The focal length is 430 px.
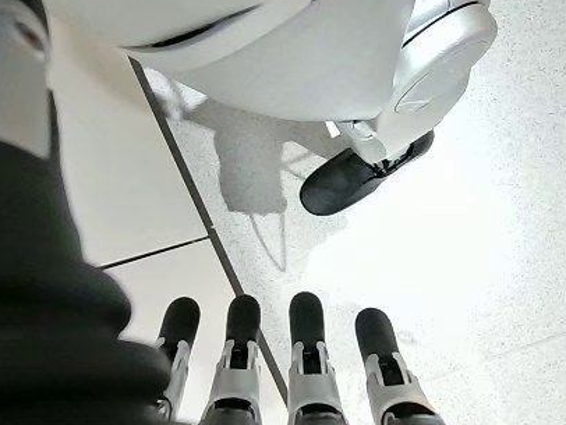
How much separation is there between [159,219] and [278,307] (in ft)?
0.762

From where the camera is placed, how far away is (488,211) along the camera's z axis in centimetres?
57.5

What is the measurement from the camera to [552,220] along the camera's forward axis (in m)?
0.567

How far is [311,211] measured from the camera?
59.3 cm

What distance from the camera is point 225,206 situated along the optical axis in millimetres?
614

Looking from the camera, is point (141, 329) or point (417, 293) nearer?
point (141, 329)

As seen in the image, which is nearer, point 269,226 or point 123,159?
point 123,159

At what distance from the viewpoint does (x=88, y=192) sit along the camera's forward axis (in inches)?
13.83

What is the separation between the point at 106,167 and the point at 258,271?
27.7 centimetres

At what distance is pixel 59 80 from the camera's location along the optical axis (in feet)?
1.278

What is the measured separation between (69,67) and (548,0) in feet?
1.825

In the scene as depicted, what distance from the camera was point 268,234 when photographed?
0.607 metres

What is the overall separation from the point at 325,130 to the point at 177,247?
0.263 metres

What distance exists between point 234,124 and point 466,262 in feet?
1.179

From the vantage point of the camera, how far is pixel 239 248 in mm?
612

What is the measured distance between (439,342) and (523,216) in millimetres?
190

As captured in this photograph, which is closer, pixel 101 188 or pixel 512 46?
pixel 101 188

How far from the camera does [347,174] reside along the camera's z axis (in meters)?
0.562

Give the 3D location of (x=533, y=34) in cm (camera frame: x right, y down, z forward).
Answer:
(30.3, -21.6, 56.6)

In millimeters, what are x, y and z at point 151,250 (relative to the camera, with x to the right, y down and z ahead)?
(-126, 36, 407)

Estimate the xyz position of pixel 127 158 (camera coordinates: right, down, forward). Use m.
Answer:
(-0.163, -0.057, 0.449)
